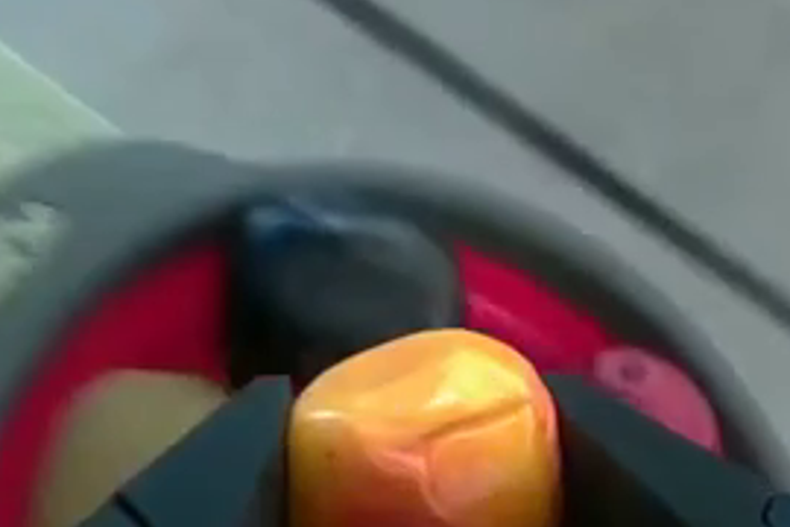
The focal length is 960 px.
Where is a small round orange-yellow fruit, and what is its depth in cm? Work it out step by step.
Position in the image: (422, 420)
Edges: (291, 510), (557, 510)
Span in the image = 557 - 291 = 266 px
Real span: about 2.5 cm
Distance from the camera = focal length * real span / span in the image = 960 * 2.5 / 266 = 9.0 cm
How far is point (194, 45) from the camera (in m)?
1.615
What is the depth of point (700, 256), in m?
1.783
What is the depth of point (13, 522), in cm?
18.1
